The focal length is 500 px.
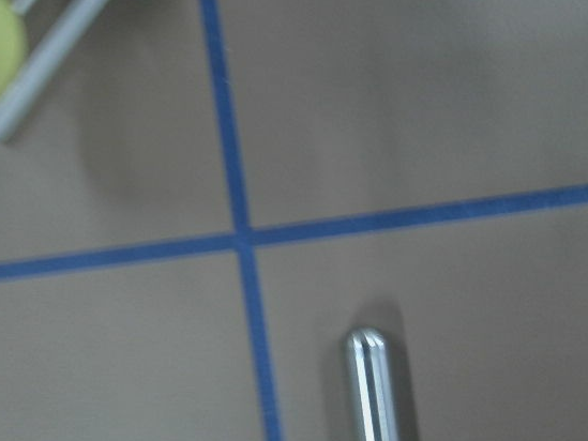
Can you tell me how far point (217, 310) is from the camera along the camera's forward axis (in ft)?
0.878

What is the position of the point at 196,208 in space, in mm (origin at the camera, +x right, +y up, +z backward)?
(-53, 7, -269)

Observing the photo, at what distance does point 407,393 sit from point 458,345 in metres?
0.037

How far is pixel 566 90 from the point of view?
0.857 ft

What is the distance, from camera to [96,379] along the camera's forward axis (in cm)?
27.0

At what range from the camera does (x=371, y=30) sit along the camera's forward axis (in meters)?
0.265

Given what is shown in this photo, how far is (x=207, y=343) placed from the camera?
0.879 feet

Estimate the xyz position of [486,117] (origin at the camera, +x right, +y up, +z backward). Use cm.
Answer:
(10.0, 5.4, -26.3)

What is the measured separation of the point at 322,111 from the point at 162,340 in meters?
0.151

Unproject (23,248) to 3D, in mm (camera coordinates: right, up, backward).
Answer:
(-150, -16, -272)

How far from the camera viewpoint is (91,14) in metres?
0.269

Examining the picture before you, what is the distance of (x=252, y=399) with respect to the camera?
0.267 m

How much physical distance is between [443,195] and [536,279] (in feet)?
0.211

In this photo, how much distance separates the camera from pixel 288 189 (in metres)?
0.267

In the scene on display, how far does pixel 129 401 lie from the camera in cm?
27.0

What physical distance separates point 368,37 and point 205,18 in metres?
0.089

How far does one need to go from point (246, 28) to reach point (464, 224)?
155 mm

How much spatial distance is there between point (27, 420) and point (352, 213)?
213 millimetres
